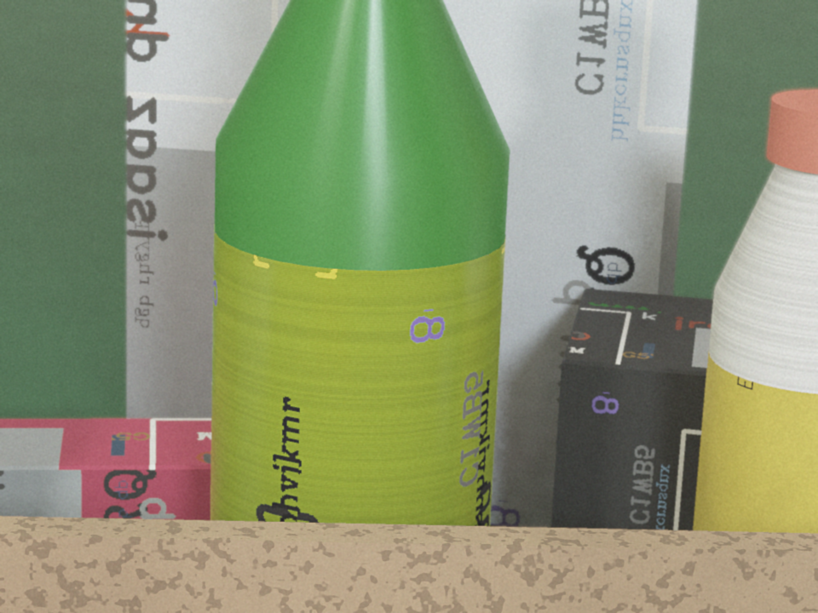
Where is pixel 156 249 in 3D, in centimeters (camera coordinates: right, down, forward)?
(-7.1, -1.6, 58.8)

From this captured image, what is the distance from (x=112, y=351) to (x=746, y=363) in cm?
32.9

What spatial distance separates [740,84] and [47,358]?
0.646m

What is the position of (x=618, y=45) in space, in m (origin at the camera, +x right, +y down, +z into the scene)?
(0.055, -0.069, 0.555)

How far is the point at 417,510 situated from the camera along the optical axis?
451mm

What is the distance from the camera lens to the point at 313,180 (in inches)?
16.83

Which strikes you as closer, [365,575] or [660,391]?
[365,575]

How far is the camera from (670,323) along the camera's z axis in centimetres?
54.6

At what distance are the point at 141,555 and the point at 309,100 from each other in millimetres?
100

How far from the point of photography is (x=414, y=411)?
44.4cm

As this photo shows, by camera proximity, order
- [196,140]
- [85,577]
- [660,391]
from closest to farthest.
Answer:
1. [85,577]
2. [660,391]
3. [196,140]

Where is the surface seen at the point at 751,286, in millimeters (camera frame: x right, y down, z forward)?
(75, -4, 459)

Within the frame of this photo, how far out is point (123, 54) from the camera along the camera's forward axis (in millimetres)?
1278

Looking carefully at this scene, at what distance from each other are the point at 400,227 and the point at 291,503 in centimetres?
6.6

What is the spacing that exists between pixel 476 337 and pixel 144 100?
16.6 centimetres

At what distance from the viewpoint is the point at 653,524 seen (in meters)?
0.522

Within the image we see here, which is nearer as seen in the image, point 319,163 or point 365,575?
point 365,575

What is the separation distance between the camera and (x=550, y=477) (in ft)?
1.944

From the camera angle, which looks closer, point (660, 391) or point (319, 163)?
point (319, 163)

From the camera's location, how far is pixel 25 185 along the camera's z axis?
37.73 inches

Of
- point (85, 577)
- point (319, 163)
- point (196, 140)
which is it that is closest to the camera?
point (85, 577)

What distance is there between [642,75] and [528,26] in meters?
0.033

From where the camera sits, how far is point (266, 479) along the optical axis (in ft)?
1.481
